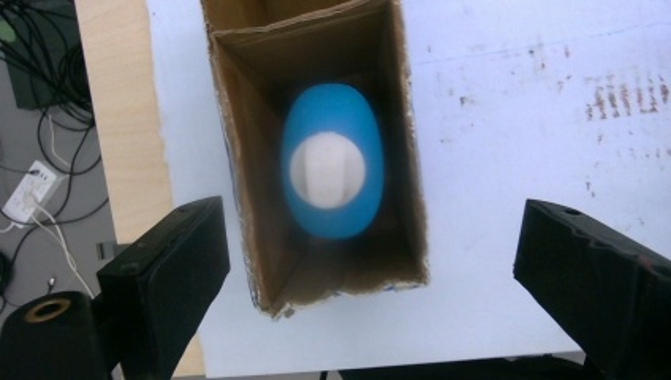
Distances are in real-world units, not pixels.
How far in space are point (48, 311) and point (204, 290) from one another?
3.4cm

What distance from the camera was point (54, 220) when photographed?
1101 millimetres

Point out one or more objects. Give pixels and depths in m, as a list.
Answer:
- bottle (333, 162): 0.141 m

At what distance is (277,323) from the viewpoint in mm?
363

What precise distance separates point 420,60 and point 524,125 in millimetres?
117

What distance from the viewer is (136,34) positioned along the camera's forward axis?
0.366 meters

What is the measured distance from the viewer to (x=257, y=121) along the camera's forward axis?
9.01 inches

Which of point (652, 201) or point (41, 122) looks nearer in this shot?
point (652, 201)

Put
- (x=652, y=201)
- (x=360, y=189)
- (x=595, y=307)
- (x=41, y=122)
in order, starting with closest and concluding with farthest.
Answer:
(x=595, y=307)
(x=360, y=189)
(x=652, y=201)
(x=41, y=122)

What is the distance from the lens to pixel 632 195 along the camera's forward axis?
32.1 centimetres

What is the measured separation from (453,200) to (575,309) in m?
0.268

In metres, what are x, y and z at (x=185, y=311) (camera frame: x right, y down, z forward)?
(-0.034, 0.027, 0.077)

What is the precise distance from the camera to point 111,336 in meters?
0.061

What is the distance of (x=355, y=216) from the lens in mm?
163

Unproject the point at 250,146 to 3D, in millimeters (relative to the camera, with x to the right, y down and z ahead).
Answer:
(-51, -26, 206)

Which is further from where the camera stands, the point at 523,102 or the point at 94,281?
the point at 94,281

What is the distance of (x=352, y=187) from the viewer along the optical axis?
146 mm

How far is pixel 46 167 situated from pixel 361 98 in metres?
1.300
